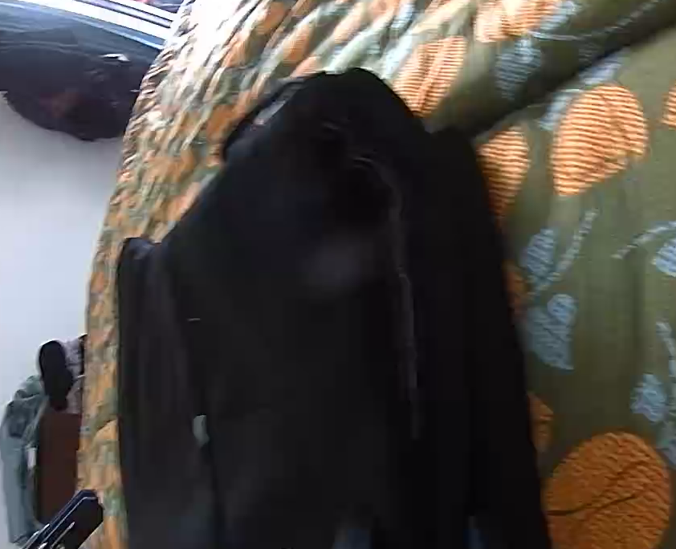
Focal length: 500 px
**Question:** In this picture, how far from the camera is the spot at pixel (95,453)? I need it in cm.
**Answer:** 66.8 cm.

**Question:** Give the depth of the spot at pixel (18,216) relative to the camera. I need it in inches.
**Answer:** 85.4 in.

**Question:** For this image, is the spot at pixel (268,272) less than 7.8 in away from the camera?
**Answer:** Yes.

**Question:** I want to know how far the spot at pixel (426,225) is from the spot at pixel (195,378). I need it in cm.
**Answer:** 11.3 cm.

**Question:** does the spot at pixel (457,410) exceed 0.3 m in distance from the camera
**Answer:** No.

